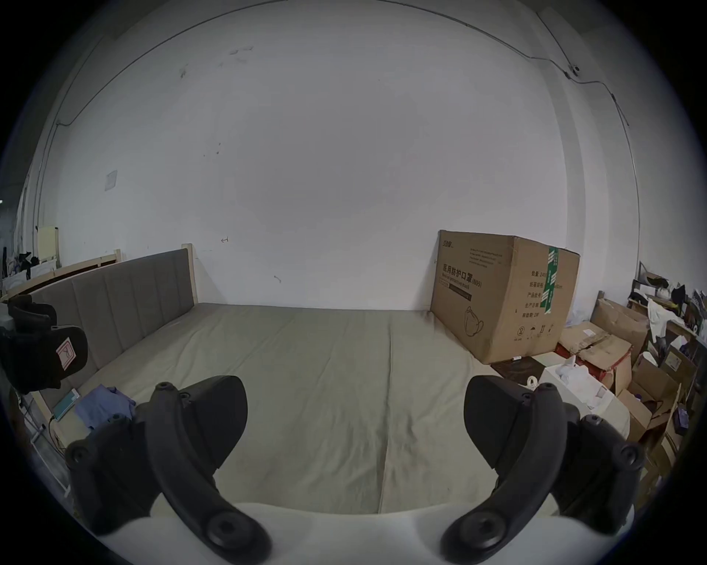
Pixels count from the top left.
Could you estimate how far the spot at pixel (411, 251) is from the camera?
Approximately 45.3 inches

Could you estimate how far the spot at pixel (436, 206) is from the camera?
Approximately 42.8 inches

Could you estimate how far the spot at pixel (379, 438) is from the camera?
Approximately 15.3 inches

Could you estimate how far the spot at pixel (342, 373) is from the camera?
Approximately 24.6 inches

Could you estimate how far the spot at pixel (335, 315) is from the camera?
Approximately 43.1 inches

Could you estimate how far the spot at pixel (189, 221) is from the camera?
Approximately 39.4 inches

